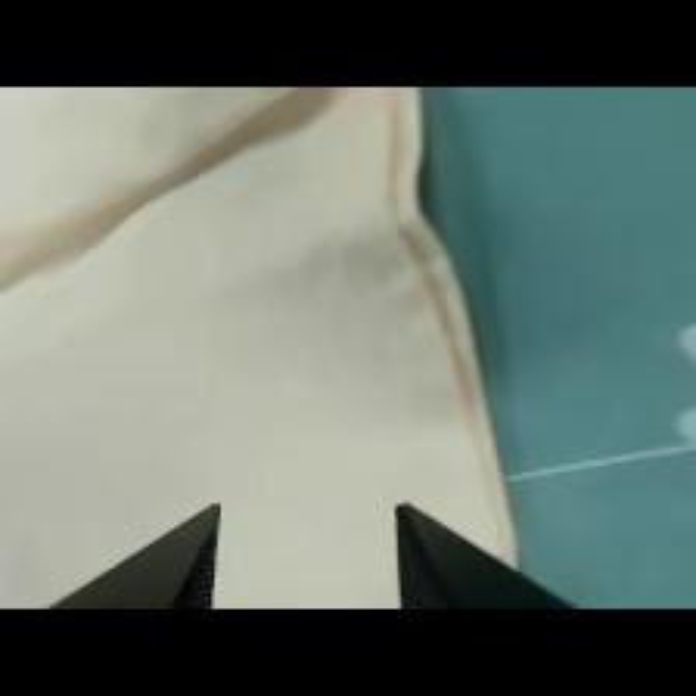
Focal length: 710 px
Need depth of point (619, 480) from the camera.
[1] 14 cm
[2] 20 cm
2
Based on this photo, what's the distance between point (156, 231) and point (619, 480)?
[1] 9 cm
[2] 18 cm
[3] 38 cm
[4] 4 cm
2
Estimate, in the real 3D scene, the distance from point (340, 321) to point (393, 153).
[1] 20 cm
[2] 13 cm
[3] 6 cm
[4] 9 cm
3
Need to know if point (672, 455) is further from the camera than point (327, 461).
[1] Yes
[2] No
2
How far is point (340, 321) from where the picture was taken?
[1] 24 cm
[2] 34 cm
1
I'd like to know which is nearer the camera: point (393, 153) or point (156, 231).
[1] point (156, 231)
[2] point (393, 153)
2
